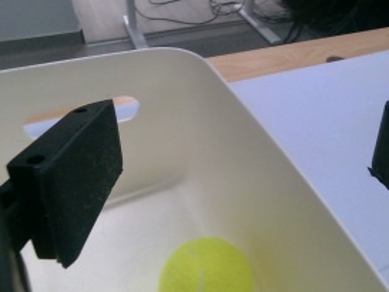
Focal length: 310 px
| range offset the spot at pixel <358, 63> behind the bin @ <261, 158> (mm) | 315 |
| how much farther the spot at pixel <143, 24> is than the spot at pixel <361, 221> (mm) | 1594 |
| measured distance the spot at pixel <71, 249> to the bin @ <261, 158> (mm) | 130 |
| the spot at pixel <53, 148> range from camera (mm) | 74 |
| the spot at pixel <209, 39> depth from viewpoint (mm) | 1837 |
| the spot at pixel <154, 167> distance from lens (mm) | 308 |
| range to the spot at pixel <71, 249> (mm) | 76 |
